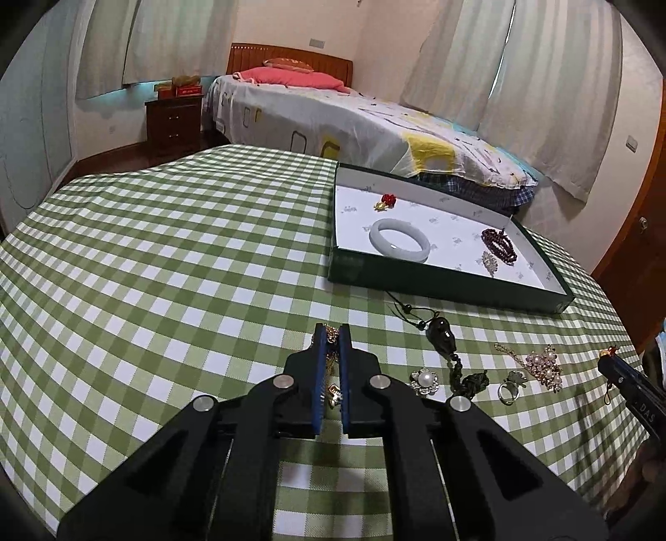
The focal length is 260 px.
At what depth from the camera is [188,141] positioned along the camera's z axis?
162.3cm

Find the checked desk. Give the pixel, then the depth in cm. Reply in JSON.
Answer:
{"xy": [167, 270], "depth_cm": 18.2}

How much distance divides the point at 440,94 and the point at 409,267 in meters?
2.07

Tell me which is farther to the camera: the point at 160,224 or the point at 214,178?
the point at 214,178

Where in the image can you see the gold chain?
[332,334]

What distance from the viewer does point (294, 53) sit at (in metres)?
1.82

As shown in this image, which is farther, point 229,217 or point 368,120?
point 368,120

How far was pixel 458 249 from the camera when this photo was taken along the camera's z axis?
30.2 cm

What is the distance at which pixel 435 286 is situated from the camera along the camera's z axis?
8.35 inches

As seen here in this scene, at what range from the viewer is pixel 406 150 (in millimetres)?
502

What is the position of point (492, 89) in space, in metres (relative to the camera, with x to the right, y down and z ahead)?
(1.166, -1.315, 1.252)

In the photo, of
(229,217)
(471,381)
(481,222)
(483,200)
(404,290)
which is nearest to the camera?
(471,381)

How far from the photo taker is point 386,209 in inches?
13.28

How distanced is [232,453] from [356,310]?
0.16 m

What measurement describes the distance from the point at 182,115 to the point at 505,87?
2361mm

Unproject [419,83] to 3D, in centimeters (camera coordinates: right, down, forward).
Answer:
(73.2, -157.2, 165.8)

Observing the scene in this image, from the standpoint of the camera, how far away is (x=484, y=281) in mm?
206

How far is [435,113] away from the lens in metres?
1.66

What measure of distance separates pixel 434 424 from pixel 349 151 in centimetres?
66.5
